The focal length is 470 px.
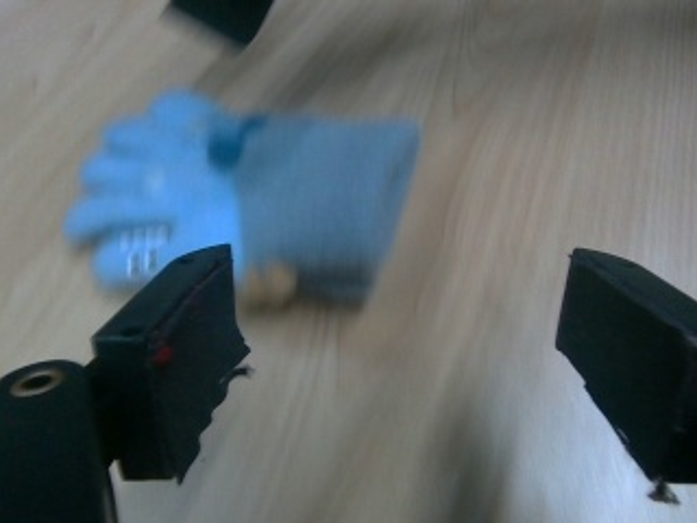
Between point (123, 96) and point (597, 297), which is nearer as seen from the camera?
point (597, 297)

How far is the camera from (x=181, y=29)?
0.267 metres

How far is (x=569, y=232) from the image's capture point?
164 mm

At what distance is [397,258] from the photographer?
0.166 metres

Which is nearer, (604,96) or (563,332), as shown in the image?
(563,332)

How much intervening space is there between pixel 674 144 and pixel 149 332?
200 millimetres

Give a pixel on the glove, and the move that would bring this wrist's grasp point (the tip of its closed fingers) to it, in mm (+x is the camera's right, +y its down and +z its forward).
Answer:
[253, 201], offset (-45, -29, 55)

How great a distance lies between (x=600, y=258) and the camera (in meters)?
0.092

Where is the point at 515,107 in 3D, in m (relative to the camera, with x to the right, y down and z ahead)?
(0.072, -0.066, 0.202)

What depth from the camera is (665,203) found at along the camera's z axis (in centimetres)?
16.7

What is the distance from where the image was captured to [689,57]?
208 millimetres

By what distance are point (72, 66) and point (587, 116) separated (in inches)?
10.30

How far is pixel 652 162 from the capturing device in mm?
178

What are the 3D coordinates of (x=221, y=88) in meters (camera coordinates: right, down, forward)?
(-0.062, -0.085, 0.232)

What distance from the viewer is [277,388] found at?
0.473 feet

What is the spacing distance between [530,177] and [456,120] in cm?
4.2

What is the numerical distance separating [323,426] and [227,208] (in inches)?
3.28

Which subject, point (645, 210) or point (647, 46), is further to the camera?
point (647, 46)
